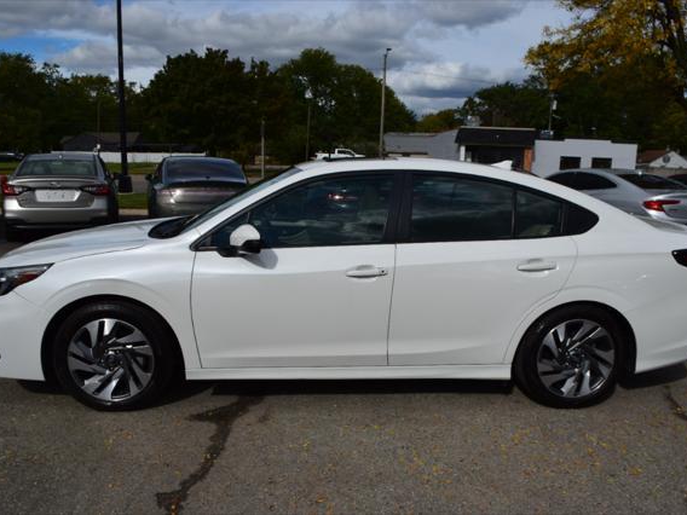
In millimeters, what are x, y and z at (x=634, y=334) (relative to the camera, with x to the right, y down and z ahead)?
(1826, 482, 4348)

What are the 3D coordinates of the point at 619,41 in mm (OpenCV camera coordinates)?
(6928, -5414, 17355)

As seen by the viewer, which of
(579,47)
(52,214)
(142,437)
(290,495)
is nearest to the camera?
(290,495)

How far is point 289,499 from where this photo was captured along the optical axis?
3.19 meters

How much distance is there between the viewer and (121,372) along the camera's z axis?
13.5 feet

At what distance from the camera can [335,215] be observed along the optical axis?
4.20 meters

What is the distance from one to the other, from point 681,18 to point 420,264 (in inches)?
630

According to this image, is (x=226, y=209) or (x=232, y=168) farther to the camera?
(x=232, y=168)

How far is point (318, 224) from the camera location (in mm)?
4178

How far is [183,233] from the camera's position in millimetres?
4185

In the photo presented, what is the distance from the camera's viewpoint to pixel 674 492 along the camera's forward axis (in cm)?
335

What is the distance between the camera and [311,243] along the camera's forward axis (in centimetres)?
413

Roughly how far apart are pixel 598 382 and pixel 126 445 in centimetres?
286

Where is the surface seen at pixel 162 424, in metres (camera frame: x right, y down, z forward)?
(-1.06, 0.98, 4.02)

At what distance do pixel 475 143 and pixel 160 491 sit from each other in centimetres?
4956

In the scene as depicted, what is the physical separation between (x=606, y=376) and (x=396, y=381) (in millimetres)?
1379

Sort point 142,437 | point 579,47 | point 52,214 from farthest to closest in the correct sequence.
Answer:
point 579,47 > point 52,214 > point 142,437

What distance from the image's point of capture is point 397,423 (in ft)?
13.4

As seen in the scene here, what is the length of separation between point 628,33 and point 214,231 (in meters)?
16.0

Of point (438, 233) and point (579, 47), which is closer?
point (438, 233)

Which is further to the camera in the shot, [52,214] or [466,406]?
[52,214]

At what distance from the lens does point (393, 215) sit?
420 centimetres

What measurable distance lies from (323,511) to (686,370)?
3490 mm
